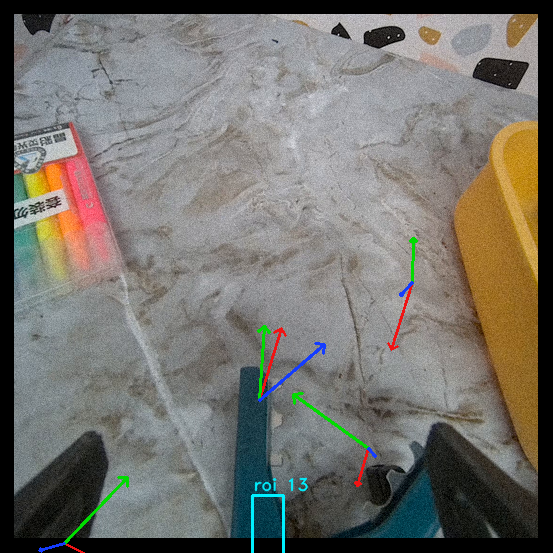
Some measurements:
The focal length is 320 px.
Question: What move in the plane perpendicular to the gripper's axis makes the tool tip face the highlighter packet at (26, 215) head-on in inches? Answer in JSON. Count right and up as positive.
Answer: {"right_in": -6.2, "up_in": 0.7}

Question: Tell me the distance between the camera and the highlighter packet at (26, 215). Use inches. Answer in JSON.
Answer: {"estimate_in": 8.6}

